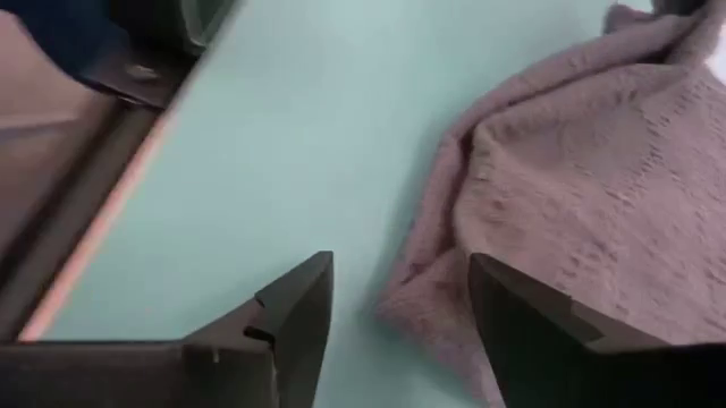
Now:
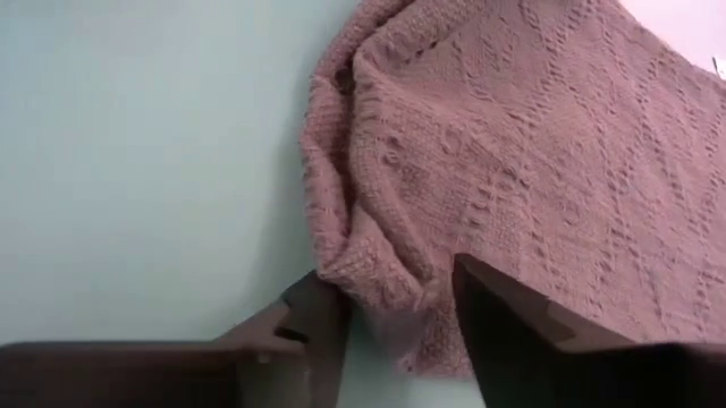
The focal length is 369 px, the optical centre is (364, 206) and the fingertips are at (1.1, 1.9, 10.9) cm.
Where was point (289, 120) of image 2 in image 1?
[414, 170]
